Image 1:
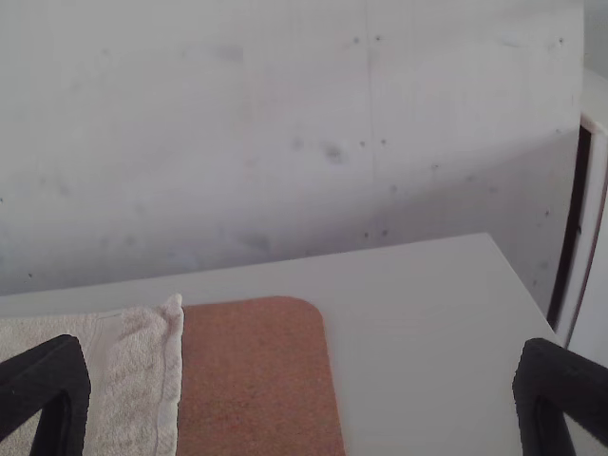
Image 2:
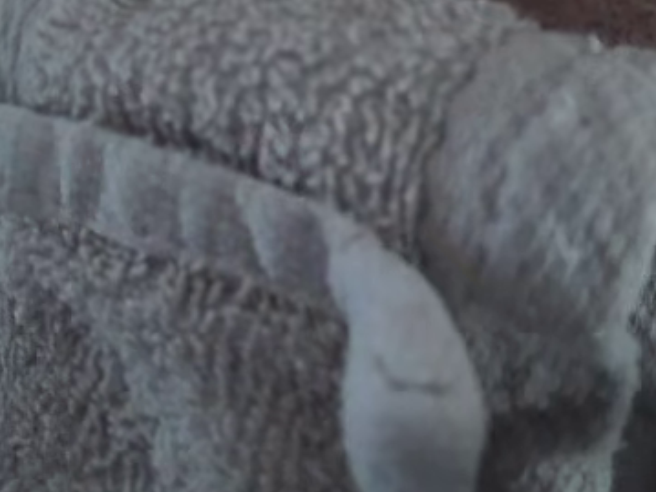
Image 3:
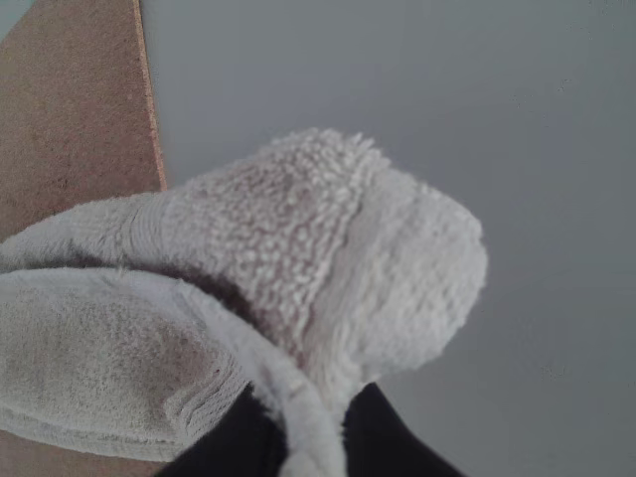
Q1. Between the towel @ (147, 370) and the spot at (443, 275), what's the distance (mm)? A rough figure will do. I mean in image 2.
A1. about 39 mm

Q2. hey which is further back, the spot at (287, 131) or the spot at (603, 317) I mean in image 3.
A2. the spot at (287, 131)

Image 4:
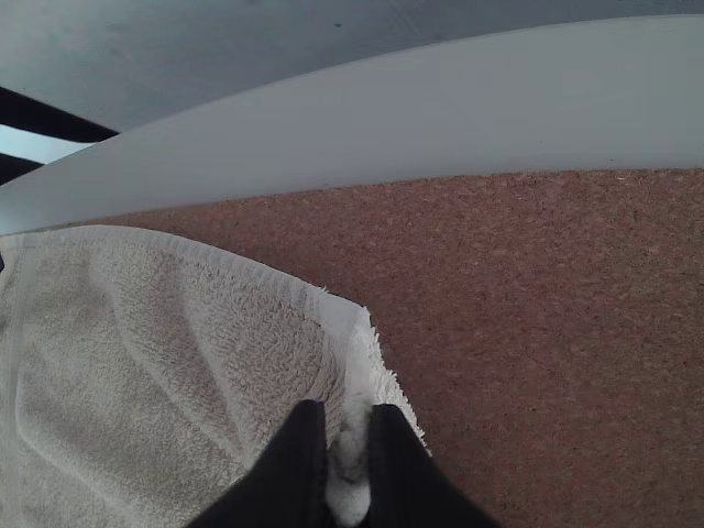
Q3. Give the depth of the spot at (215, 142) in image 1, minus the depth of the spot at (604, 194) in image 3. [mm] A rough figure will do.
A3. 744 mm

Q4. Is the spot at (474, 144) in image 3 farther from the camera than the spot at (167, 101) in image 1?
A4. no

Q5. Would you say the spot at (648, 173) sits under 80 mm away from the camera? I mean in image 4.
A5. no

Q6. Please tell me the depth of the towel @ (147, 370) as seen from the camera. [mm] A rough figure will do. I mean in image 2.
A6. about 112 mm

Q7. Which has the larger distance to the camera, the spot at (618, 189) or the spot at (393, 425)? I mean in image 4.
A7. the spot at (618, 189)

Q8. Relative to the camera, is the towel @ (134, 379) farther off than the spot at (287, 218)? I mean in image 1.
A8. no

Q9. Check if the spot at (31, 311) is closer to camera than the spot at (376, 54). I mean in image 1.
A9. yes

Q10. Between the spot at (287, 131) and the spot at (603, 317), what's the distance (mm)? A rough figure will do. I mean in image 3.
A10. about 106 mm

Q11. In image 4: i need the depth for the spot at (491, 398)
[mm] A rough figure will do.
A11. about 166 mm

